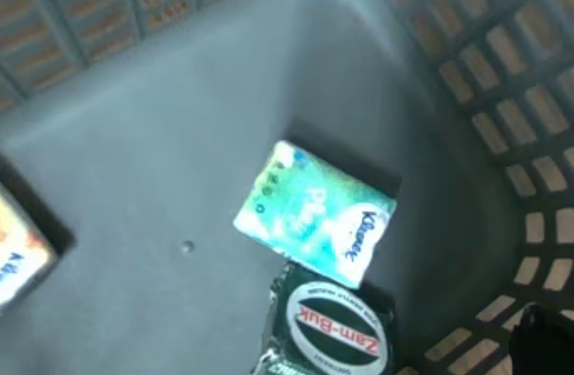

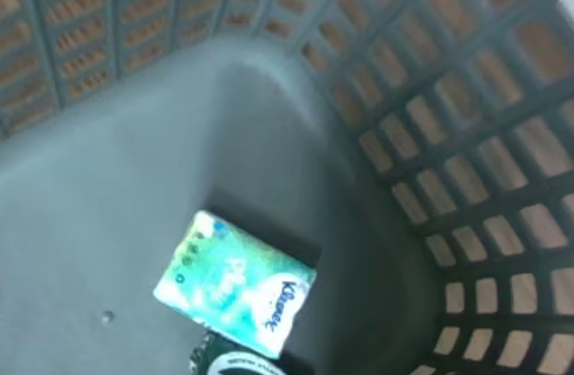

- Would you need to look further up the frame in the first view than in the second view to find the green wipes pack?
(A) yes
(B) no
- (A)
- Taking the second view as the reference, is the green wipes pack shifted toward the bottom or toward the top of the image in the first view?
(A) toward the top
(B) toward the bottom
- (A)
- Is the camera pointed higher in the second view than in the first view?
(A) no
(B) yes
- (B)
